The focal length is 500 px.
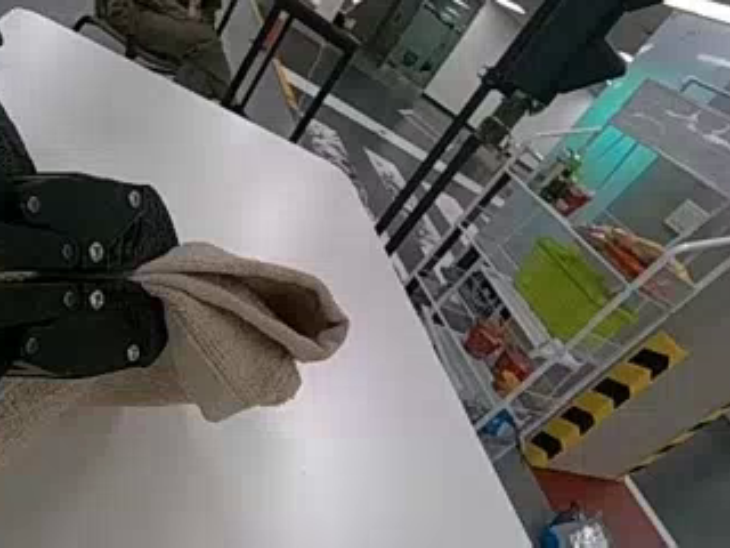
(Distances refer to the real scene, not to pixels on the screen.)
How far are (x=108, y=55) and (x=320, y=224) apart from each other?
0.419 metres

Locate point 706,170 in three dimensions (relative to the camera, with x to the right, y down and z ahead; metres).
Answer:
(1.061, -0.324, 1.563)

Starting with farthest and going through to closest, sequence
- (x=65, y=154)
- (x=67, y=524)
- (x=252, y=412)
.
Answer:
(x=65, y=154) → (x=252, y=412) → (x=67, y=524)

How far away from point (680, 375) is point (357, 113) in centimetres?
501.0

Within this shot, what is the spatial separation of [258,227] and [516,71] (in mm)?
1769

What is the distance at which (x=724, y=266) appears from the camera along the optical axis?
1.436 meters

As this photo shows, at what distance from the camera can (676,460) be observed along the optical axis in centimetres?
345.7

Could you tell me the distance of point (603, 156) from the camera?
223.0 cm

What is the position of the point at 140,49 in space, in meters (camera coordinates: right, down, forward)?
(-0.896, -0.896, 1.928)

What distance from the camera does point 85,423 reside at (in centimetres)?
30.1

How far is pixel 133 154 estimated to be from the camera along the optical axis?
0.574m

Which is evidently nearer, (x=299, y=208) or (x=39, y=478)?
(x=39, y=478)

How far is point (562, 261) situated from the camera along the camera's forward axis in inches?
63.74

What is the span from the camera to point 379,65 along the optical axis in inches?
356.97

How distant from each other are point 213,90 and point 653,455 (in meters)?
2.695

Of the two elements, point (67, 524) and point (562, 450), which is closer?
point (67, 524)

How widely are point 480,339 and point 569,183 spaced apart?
2.144ft

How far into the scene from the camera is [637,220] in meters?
2.211

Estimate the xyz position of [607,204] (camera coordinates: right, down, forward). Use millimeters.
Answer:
(1136, -327, 2345)

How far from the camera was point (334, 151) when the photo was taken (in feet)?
14.313

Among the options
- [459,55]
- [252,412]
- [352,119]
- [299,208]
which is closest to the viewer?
[252,412]

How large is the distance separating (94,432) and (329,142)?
4.365m

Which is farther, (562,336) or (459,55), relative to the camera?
(459,55)
